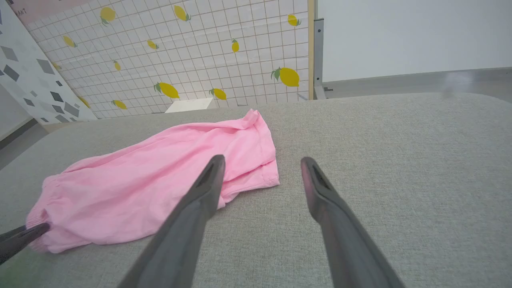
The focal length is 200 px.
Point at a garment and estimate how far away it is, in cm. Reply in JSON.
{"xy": [105, 204], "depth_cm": 23.3}
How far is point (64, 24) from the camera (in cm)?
81.0
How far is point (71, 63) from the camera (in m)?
0.94
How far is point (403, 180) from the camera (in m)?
0.21
